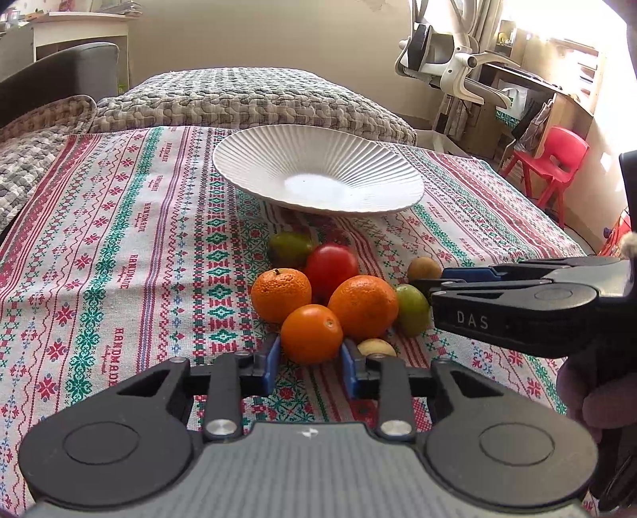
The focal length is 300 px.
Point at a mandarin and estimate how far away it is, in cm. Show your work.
Position in the image: (281, 294)
Edge pixels: (255, 312), (304, 274)
Apparent size = sqrt((304 - 255)^2 + (312 - 274)^2) = 62 px
Actual size ≈ 3.5 cm
Distance = focal length * actual size / apparent size = 300 * 3.5 / 62 = 16.9 cm
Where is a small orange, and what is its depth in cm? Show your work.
Position in the image: (312, 332)
Edge pixels: (303, 306), (319, 363)
Apparent size = sqrt((319 - 303)^2 + (363 - 306)^2) = 59 px
Actual size ≈ 3.1 cm
Distance = focal length * actual size / apparent size = 300 * 3.1 / 59 = 15.8 cm
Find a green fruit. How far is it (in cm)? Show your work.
Position in the image: (412, 310)
Edge pixels: (412, 285), (413, 337)
Apparent size = sqrt((413 - 412)^2 + (337 - 285)^2) = 52 px
Actual size ≈ 3.3 cm
Distance = focal length * actual size / apparent size = 300 * 3.3 / 52 = 19.0 cm
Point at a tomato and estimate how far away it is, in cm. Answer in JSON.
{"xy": [332, 264], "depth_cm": 18.8}
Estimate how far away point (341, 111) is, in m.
0.45
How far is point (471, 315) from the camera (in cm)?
11.5
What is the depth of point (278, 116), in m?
0.42
